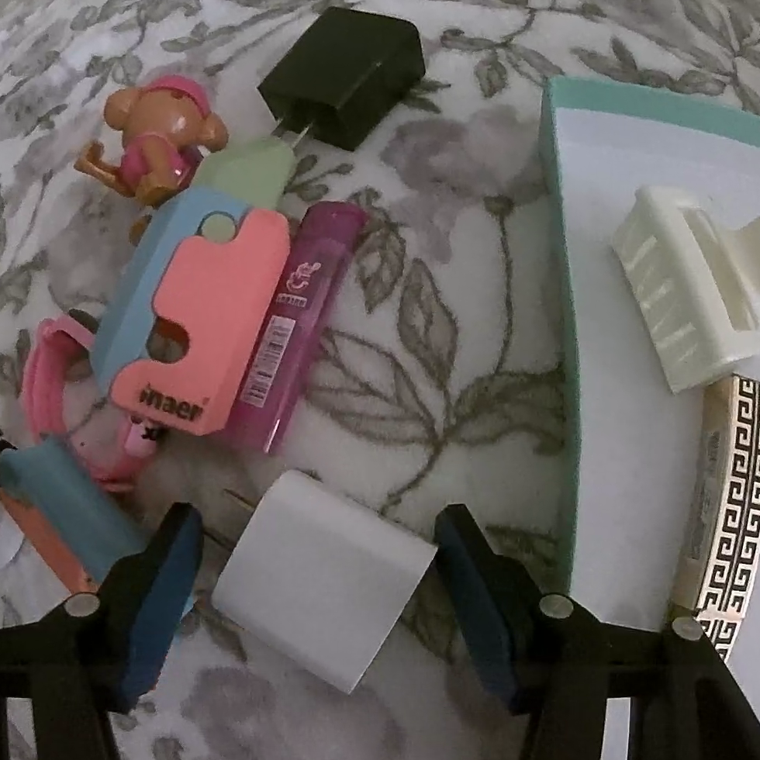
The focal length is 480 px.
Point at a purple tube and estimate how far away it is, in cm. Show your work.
Position in the image: (298, 321)
Edges: (268, 316), (319, 335)
Span in the image = √((319 - 268)² + (335 - 316)²) = 54 px
Physical span ≈ 1.5 cm
Depth = focal length × physical span / span in the image = 480 × 1.5 / 54 = 13.3 cm
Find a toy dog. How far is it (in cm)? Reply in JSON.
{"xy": [150, 150], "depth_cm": 13.2}
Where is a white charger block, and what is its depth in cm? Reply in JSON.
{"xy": [329, 578], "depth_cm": 10.1}
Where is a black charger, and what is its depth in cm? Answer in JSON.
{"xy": [344, 73], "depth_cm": 13.2}
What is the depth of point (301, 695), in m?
0.115
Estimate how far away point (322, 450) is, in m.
0.131
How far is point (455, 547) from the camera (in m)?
0.097
